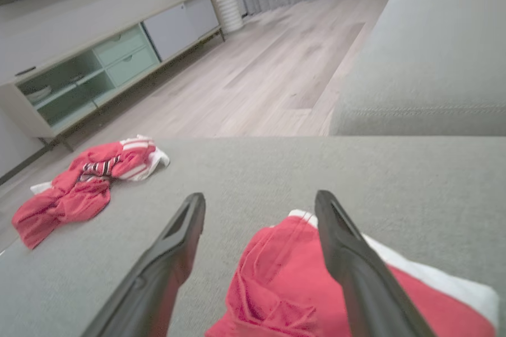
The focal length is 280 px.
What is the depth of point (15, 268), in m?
0.384
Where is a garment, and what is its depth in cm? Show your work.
Position in the image: (70, 199)
Opposite edges: (18, 232), (151, 140)
Size in the image = sqrt((151 - 18)**2 + (232 - 140)**2) = 162 px
True size ~ 23.6 cm
Distance from the camera = focal length * true size / size in the image = 280 * 23.6 / 162 = 40.8 cm
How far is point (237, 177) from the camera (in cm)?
36.2
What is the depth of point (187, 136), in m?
1.429
